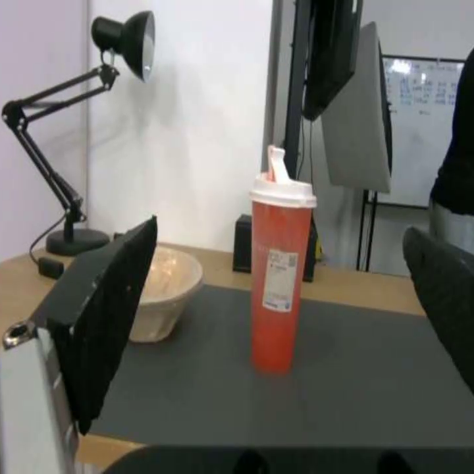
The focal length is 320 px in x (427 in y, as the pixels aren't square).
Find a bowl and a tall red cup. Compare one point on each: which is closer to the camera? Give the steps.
Bowl: at (174, 277), depth ≈ 56.3 cm
Tall red cup: at (284, 201), depth ≈ 37.6 cm
Compare the depths: 37.6 < 56.3
Closer to the camera: tall red cup
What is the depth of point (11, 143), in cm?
95.2
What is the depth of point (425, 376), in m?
0.450
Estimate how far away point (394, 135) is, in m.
2.738
